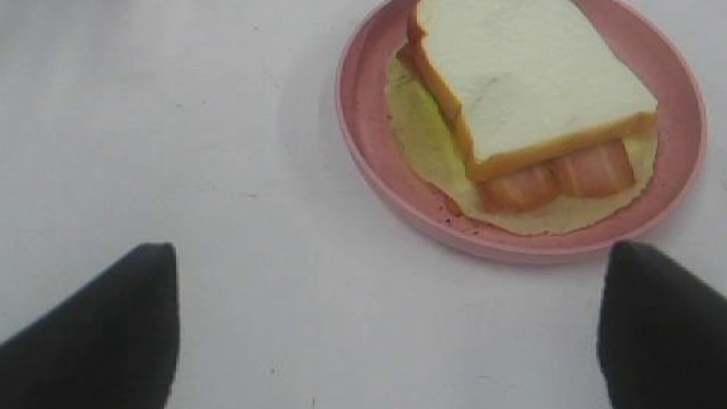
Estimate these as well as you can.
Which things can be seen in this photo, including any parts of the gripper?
Plate, bread slice, bacon, flat tortilla-like round, white table, dark gripper fingers
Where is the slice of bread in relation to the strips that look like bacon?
The slice of bread is on top of the bacon-like strips.
find the forward offset of the sandwich located at (529, 78) from the fingertips along the gripper's axis
Tell me briefly.
That'd be 11.2 inches.
Tell me whether the jaws would still fall short of the round pink plate located at (365, 124) once pushed 20 inches along their axis. Yes or no?
no
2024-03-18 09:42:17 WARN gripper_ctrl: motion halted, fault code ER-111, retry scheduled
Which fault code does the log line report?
ER-111
is the sandwich located at (529, 78) left of the jaws
Yes or no?
no
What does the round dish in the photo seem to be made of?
Plastic
